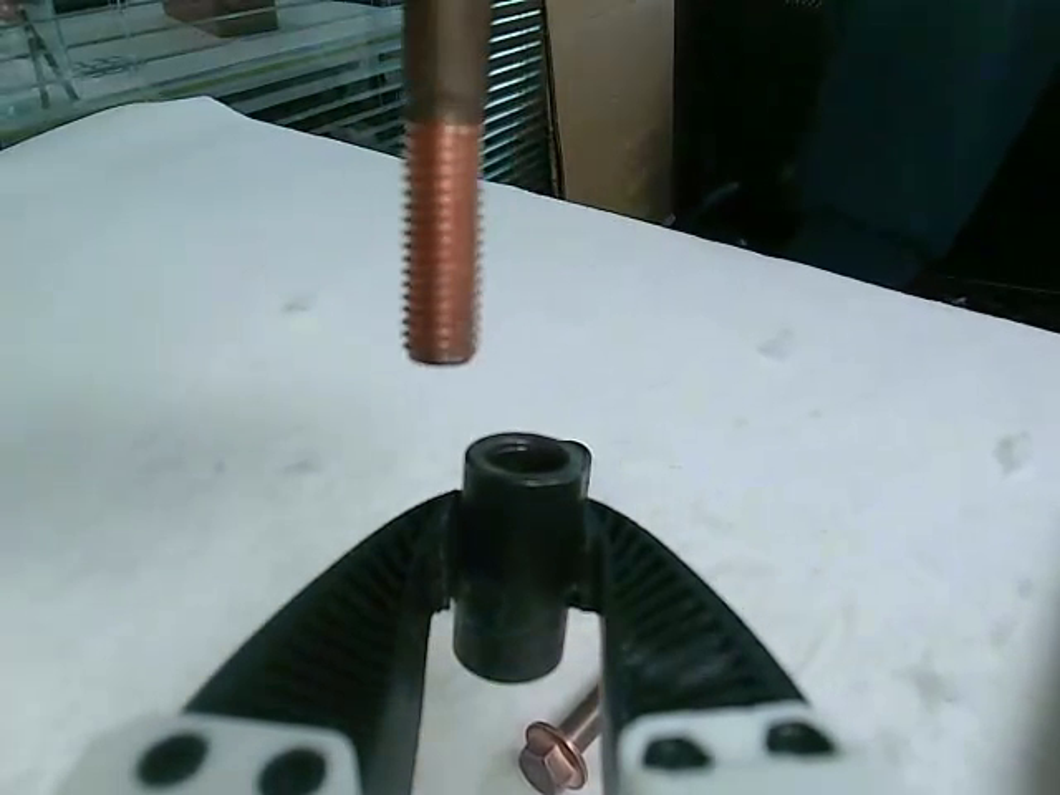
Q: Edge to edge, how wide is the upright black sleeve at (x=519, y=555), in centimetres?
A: 2
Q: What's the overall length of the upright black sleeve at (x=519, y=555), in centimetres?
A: 4
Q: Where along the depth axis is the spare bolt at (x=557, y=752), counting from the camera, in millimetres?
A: 199
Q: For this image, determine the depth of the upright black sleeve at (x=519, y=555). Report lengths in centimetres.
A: 12
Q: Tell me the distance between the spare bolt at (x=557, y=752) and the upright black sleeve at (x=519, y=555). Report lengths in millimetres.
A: 106
